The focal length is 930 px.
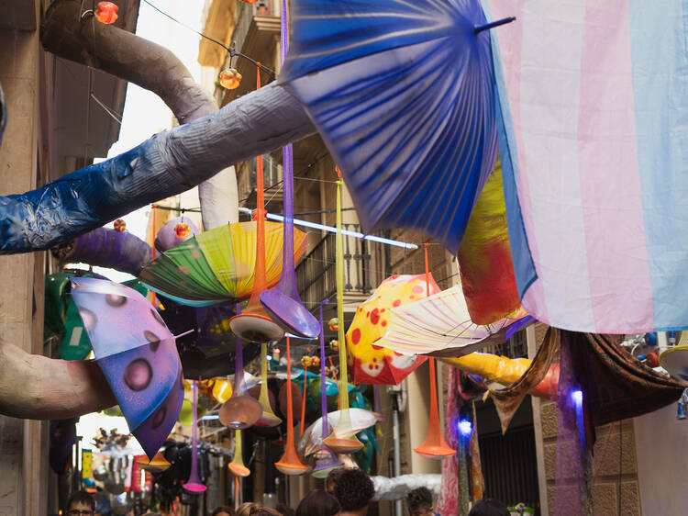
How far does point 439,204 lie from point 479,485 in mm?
6222

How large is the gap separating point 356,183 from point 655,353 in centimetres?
471

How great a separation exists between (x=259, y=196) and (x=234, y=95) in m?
13.0

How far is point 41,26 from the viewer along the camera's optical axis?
626 cm

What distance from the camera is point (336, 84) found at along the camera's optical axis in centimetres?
331

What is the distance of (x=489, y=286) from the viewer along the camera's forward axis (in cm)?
475

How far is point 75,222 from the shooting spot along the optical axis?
355 cm

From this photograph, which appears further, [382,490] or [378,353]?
[382,490]

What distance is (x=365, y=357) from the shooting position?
27.9ft

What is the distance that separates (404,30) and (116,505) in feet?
97.3

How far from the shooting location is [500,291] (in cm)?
477

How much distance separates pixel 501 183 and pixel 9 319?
269 cm

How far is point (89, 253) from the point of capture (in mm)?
7629

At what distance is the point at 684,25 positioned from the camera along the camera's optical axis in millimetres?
4172

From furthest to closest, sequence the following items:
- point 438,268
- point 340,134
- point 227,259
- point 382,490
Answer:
point 438,268 > point 382,490 > point 227,259 > point 340,134

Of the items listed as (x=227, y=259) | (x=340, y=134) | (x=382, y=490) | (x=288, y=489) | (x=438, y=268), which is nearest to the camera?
(x=340, y=134)

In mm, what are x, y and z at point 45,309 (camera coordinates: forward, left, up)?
(6844, 2188, -380)

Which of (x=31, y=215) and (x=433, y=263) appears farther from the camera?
(x=433, y=263)

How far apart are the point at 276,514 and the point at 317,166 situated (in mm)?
14127

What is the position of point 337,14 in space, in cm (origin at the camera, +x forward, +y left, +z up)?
(333, 2, 87)

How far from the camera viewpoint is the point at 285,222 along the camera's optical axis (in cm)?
532

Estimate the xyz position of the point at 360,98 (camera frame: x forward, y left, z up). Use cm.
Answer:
(341, -6, 58)

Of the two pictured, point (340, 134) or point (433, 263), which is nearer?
point (340, 134)
